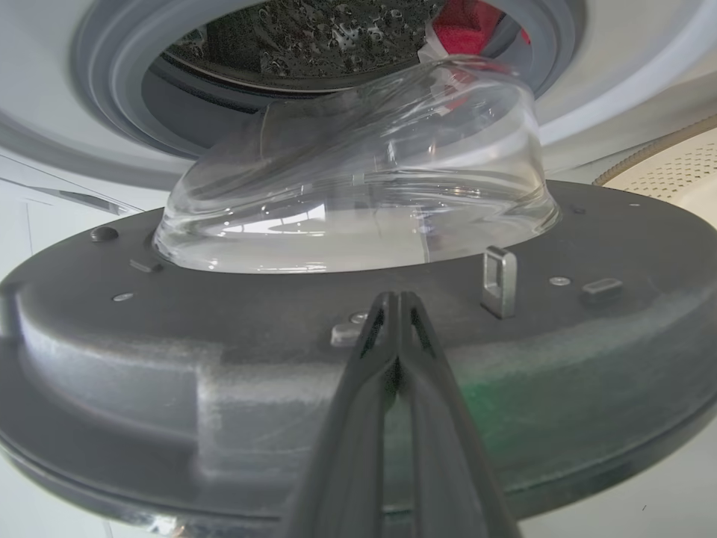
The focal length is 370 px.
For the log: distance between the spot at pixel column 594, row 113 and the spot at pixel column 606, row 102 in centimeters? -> approximately 1.9 cm
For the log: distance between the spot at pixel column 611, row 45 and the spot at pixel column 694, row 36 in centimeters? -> approximately 4.0 cm
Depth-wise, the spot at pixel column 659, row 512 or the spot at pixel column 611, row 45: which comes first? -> the spot at pixel column 611, row 45
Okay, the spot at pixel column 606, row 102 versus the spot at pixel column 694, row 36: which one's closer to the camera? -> the spot at pixel column 694, row 36
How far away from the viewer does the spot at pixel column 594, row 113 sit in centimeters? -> approximately 28.2 cm
